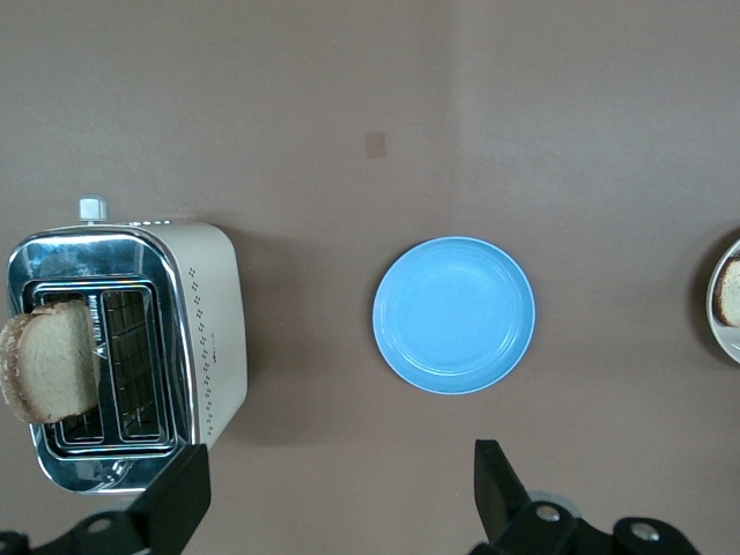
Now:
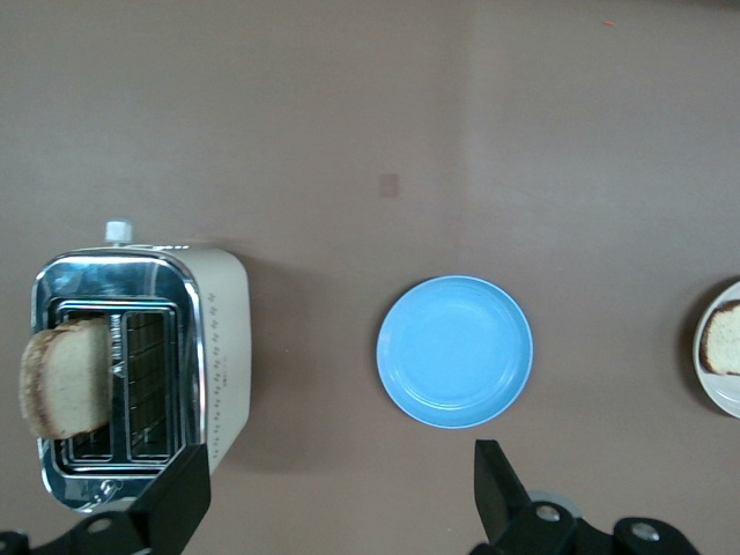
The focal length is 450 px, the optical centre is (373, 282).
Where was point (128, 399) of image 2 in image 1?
[114, 380]
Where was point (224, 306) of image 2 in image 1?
[208, 281]
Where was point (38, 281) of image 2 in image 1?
[10, 264]
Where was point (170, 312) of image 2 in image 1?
[148, 290]
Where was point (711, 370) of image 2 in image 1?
[726, 323]
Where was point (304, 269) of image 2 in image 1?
[293, 239]
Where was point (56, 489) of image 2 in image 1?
[53, 472]
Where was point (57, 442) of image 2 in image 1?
[47, 426]
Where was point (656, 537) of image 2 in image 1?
on the gripper
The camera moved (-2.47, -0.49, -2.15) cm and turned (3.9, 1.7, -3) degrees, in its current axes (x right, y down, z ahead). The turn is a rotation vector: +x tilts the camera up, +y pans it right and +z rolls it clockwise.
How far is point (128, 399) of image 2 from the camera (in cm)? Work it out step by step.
In image 1: (114, 380)
Lens distortion: small
With the camera's turn undone = (114, 380) rotated by (-3.9, -1.7, 3) degrees = (86, 400)
Shift in x = 86 - 128 = -42 px
Pixels from centre = 86 - 373 = -287 px
Depth = (focal length * move right - pixels from centre * move ahead) / shift = (450 * (-2.47) - (-287) * (-2.15)) / (-42) = (-1111.5 - 617.05) / (-42) = -1728.55 / (-42) = 41.2 cm
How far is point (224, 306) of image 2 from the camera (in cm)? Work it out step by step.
In image 1: (208, 281)
Lens distortion: small
With the camera's turn undone = (208, 281) rotated by (-3.9, -1.7, 3) degrees = (192, 303)
Shift in x = 192 - 224 = -32 px
Pixels from centre = 192 - 373 = -181 px
Depth = (focal length * move right - pixels from centre * move ahead) / shift = (450 * (-2.47) - (-181) * (-2.15)) / (-32) = (-1111.5 - 389.15) / (-32) = -1500.65 / (-32) = 46.9 cm
